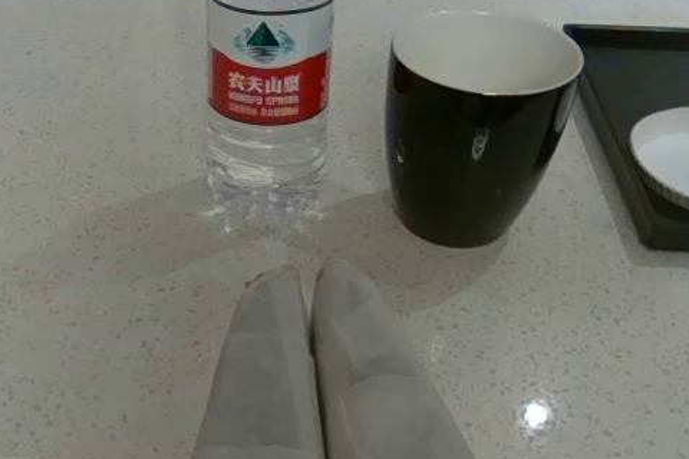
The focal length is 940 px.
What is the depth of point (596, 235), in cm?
50.3
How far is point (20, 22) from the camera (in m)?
0.691
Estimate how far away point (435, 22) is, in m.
0.478
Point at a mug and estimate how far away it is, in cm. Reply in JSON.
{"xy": [484, 63], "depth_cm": 48.4}
